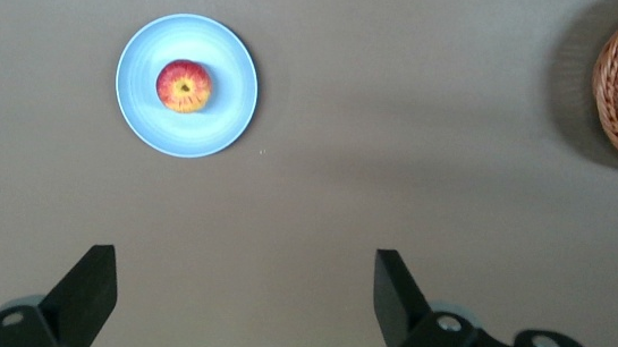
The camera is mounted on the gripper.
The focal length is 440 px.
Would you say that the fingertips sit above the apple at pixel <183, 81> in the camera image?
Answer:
no
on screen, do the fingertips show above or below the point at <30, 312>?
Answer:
above
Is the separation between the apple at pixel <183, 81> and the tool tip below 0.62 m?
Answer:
yes
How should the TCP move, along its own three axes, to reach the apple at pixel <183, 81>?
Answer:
left: 0.105 m, up: 0.063 m, forward: 0.402 m
